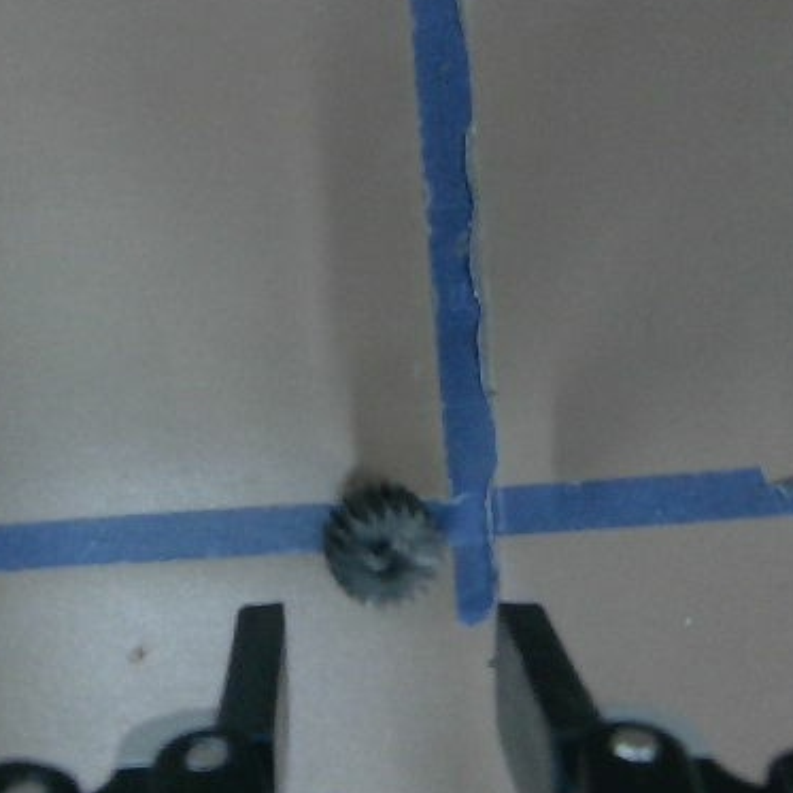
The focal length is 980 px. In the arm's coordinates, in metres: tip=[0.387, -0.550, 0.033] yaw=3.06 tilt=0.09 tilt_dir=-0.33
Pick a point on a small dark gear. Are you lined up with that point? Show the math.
Small dark gear: at (381, 536)
Where the gripper would land: (394, 595)
Error right in the image ≈ -0.003 m
Error up in the image ≈ 0.012 m
Image right, in the arm's axes = (cos(yaw), sin(yaw)) = (cos(3.06), sin(3.06)) = (-0.997, 0.082)
Image up, in the arm's axes = (-sin(yaw), cos(yaw)) = (-0.082, -0.997)
Move = error right × image right + error up × image up = -0.003 × (-0.997, 0.082) + 0.012 × (-0.082, -0.997) = (0.002, -0.012) m
New position = tip + move = (0.387, -0.550) + (0.002, -0.012) = (0.389, -0.562) m
Distance to move = √(0.002² + (-0.012)²) = 0.012 m
Lined up (within 0.02 m)? 0.012 < 0.02, so yes
